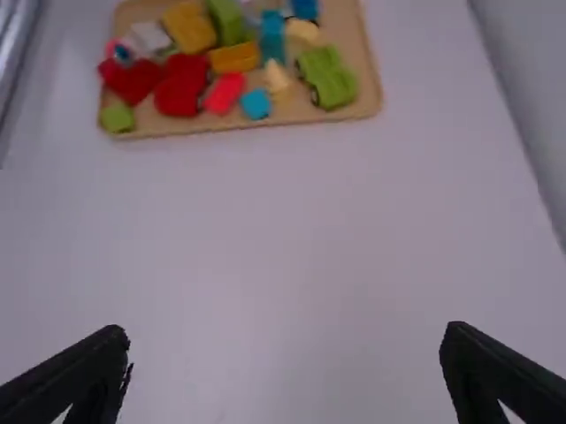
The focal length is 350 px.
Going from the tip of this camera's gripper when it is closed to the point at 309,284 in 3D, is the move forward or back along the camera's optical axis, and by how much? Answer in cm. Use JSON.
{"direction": "forward", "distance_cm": 27.9}

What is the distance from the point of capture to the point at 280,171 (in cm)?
42.8

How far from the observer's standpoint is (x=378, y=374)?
339 mm

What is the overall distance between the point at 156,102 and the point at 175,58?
0.242ft

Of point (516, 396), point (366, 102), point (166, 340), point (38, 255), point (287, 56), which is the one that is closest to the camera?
point (516, 396)

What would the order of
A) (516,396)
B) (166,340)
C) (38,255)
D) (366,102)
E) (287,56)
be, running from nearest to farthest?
(516,396)
(166,340)
(38,255)
(366,102)
(287,56)

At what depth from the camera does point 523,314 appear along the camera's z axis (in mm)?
359

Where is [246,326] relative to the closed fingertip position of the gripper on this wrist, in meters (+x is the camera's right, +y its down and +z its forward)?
(-0.040, 0.079, 0.264)

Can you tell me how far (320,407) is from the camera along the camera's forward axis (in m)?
0.328

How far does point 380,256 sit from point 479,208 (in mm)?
136

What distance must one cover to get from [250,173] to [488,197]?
0.943 feet

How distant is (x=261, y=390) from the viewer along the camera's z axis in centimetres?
33.5

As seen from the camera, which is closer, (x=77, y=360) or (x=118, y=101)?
(x=77, y=360)

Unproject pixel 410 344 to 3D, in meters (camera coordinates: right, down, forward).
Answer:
(0.128, 0.130, 0.349)

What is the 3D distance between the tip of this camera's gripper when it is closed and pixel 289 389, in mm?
275

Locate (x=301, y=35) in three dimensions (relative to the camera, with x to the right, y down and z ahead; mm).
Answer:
(24, -257, 490)

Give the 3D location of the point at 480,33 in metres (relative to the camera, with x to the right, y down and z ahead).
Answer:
(0.311, -0.290, 0.544)

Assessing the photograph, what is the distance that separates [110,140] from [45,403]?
0.448 meters

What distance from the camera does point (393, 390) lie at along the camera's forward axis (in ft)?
1.091

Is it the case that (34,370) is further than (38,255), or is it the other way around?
(38,255)

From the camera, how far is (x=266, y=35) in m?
0.486

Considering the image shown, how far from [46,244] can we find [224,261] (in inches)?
8.24

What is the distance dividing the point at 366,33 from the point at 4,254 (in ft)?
1.808

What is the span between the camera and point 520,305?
36.2cm

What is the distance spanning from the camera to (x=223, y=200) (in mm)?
414

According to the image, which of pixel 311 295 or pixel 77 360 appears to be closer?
pixel 77 360

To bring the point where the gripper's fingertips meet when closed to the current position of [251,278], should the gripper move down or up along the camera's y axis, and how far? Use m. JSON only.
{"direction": "down", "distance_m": 0.033}
